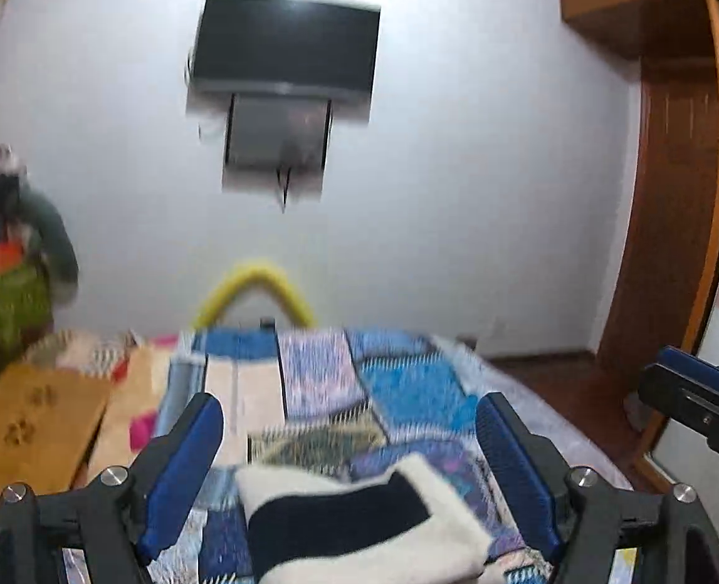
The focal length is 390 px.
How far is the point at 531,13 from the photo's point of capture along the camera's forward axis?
1.54m

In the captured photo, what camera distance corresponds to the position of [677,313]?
5.259ft

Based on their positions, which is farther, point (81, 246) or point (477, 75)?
point (477, 75)

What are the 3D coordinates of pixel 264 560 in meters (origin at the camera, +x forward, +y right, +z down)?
(0.291, -0.088, 0.254)

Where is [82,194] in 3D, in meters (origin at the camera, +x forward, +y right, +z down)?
(1.319, -1.199, -0.431)

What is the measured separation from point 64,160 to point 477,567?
1.89m

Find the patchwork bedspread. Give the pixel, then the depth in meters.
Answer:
[412, 389], 0.837 meters

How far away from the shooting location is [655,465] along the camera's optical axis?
1116 millimetres

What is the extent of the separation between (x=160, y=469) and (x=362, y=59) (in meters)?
1.66

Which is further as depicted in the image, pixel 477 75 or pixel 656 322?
pixel 656 322

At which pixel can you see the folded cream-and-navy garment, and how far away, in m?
[368,546], 0.305 m

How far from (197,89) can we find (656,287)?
2.58 metres

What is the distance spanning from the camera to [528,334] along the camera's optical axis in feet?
7.06

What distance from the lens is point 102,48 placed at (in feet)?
3.75

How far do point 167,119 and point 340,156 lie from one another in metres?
0.76

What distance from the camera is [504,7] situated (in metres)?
1.50

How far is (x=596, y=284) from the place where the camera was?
219.5 centimetres

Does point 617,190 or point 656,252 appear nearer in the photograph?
point 656,252

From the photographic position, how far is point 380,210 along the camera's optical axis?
1.69 metres
